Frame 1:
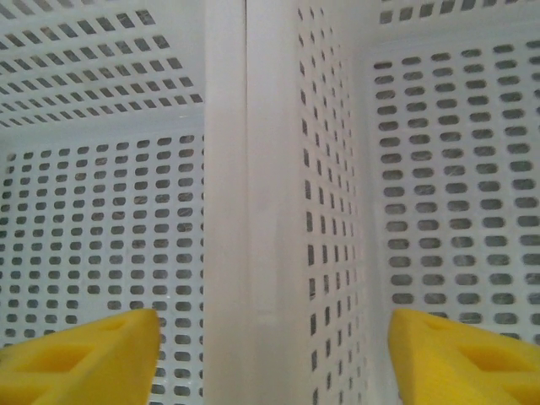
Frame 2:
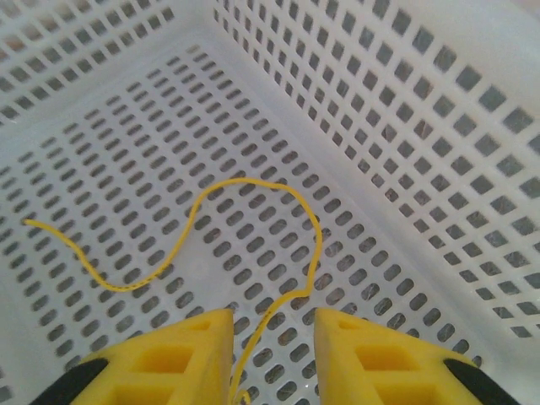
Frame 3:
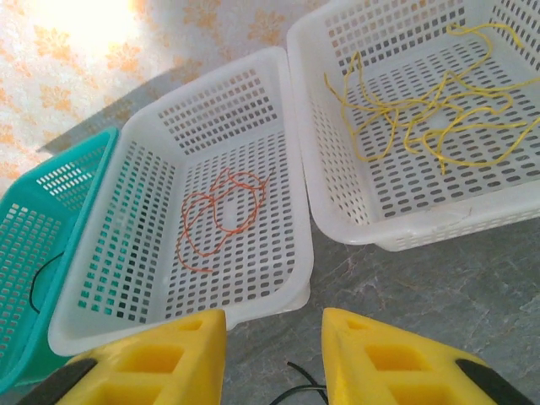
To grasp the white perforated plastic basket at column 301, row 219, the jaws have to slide right.
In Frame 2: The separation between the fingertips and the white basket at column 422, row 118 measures 99 mm.
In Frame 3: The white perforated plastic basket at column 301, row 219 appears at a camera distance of 248 mm.
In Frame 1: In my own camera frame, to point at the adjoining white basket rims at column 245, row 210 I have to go up.
